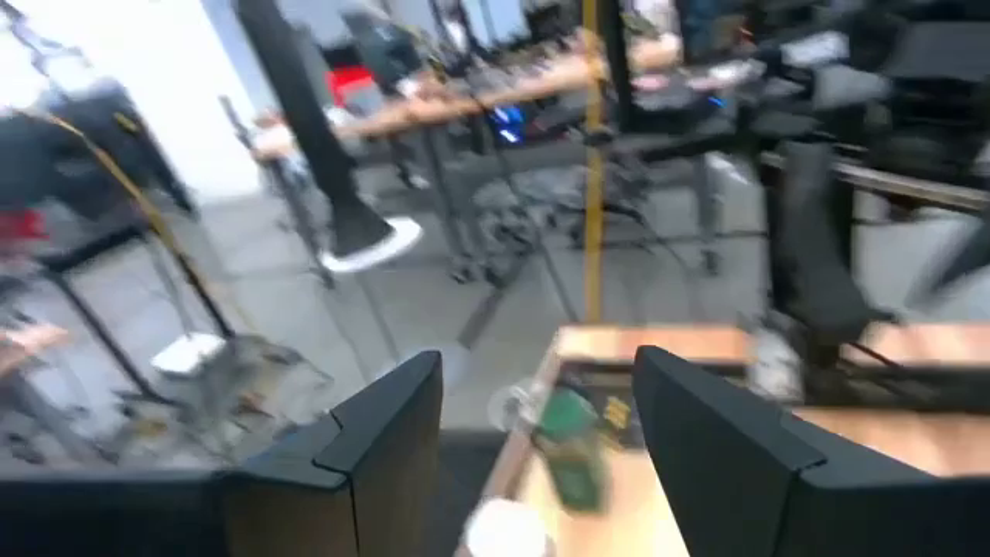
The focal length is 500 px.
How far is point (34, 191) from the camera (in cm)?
206.2
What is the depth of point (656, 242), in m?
2.696
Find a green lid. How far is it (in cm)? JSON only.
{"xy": [568, 418], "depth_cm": 39.9}
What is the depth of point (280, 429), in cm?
213.2
